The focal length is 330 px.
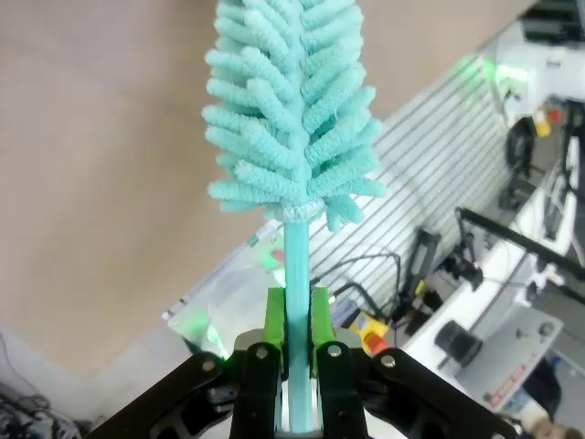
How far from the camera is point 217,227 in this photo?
0.347m

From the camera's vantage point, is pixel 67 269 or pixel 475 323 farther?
pixel 475 323

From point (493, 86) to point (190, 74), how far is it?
0.703 m

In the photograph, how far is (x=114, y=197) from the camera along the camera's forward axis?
28.5cm

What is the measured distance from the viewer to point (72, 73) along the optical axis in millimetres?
224

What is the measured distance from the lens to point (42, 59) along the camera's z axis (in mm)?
204

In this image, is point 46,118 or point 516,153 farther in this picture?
point 516,153

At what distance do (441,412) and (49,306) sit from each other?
0.376 m

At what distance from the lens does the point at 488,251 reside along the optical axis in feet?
2.436

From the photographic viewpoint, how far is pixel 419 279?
29.34 inches

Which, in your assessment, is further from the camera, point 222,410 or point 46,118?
point 46,118

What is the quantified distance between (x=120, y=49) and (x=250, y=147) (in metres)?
0.221

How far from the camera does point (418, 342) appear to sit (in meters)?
0.713

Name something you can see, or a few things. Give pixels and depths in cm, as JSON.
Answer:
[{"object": "fluffy teal duster", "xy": [293, 100], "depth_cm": 11.4}]

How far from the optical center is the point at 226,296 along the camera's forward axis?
0.522 m

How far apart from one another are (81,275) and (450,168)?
71.6cm

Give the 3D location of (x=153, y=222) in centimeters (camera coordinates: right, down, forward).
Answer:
(-13.9, -0.2, 31.3)

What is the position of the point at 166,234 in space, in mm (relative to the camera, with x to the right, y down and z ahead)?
(-129, 10, 324)
